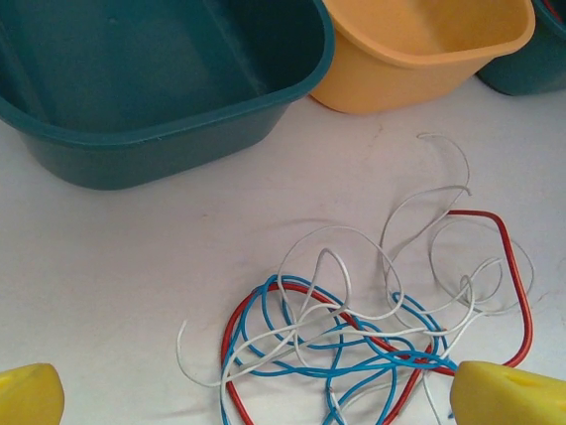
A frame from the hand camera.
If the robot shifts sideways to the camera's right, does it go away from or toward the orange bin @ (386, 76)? Toward.
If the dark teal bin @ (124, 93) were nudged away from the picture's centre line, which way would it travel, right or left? Left.
